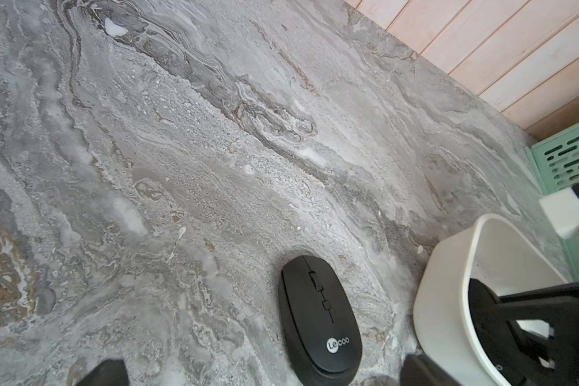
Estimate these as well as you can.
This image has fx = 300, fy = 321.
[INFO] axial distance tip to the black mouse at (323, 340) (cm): 8.2
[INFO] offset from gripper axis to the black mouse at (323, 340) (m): right 0.041 and down 0.090
